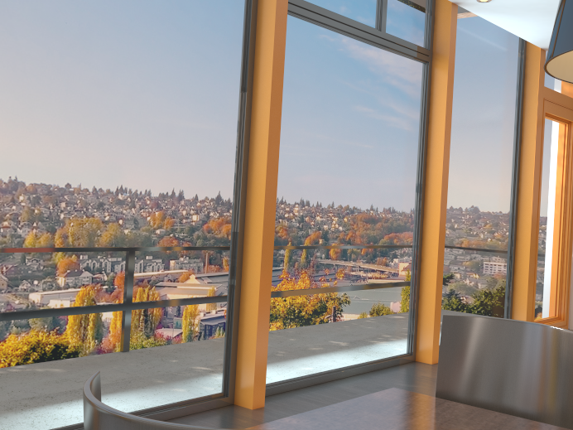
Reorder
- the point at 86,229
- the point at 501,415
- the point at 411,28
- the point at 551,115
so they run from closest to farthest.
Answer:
the point at 501,415 < the point at 86,229 < the point at 411,28 < the point at 551,115

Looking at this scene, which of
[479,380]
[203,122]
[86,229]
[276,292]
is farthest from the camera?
[276,292]

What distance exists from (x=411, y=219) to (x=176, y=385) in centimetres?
275

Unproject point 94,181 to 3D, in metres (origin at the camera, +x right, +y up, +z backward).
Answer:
(-1.02, 0.18, -3.95)

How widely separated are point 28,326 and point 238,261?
143 centimetres

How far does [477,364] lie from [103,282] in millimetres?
2297

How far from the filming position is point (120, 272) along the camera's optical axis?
411 cm

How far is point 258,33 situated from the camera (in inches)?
186

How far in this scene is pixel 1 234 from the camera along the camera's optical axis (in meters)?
3.59

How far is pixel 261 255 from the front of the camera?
4.66 metres

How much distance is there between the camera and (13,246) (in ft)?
11.9

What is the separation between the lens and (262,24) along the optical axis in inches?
186

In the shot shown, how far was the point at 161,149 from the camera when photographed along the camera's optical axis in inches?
168

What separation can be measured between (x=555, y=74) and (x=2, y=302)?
9.63ft

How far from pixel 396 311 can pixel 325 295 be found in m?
1.00

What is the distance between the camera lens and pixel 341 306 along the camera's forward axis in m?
5.64

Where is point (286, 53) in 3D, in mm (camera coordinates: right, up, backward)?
(3, 1111, -5031)

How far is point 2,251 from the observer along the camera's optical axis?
360 cm

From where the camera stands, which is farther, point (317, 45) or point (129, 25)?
point (317, 45)

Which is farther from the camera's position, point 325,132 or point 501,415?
point 325,132

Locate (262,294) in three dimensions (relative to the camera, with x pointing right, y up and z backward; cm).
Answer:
(-15, -50, -469)

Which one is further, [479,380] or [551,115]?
[551,115]

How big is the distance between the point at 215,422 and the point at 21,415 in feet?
3.68
